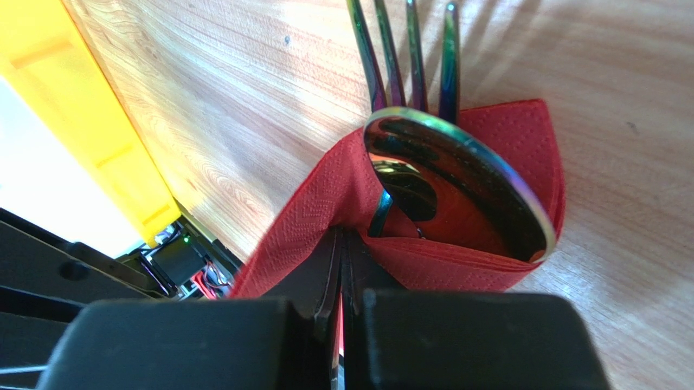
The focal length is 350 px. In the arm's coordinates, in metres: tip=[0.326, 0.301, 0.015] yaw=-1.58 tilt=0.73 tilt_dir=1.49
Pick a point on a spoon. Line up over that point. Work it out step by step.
Spoon: at (456, 183)
Spot straight below the gripper: (347, 227)
Gap right in the picture ≈ 0.041 m
Gap up in the picture ≈ 0.062 m
Picture right, in the arm's axes = (cos(yaw), sin(yaw)) = (cos(-1.58), sin(-1.58)) = (-0.009, -1.000)
Picture up, in the arm's axes = (-sin(yaw), cos(yaw)) = (1.000, -0.009)
Move = gap right × picture right + gap up × picture up = 0.041 × (-0.009, -1.000) + 0.062 × (1.000, -0.009) = (0.062, -0.042) m
Goal = tip + move = (0.326, 0.301) + (0.062, -0.042) = (0.388, 0.259) m
Distance to move = √(0.062² + (-0.042)²) = 0.075 m
Already lined up (within 0.02 m)? 0.075 ≥ 0.02, so no
